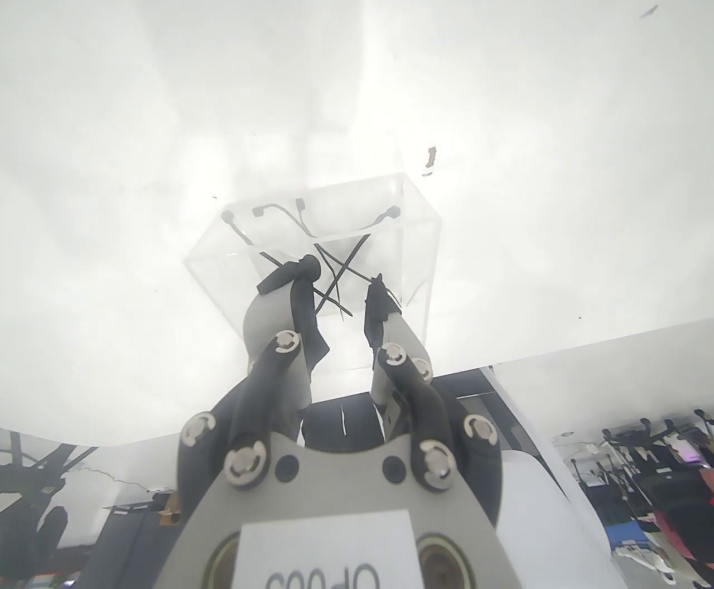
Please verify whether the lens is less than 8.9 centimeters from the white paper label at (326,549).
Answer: Yes
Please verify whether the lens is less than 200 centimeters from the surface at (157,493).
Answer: No
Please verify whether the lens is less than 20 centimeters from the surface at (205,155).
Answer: Yes
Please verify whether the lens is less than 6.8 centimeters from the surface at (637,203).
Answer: No
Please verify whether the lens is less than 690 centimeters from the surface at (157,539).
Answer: Yes
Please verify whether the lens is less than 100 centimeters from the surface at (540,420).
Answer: No
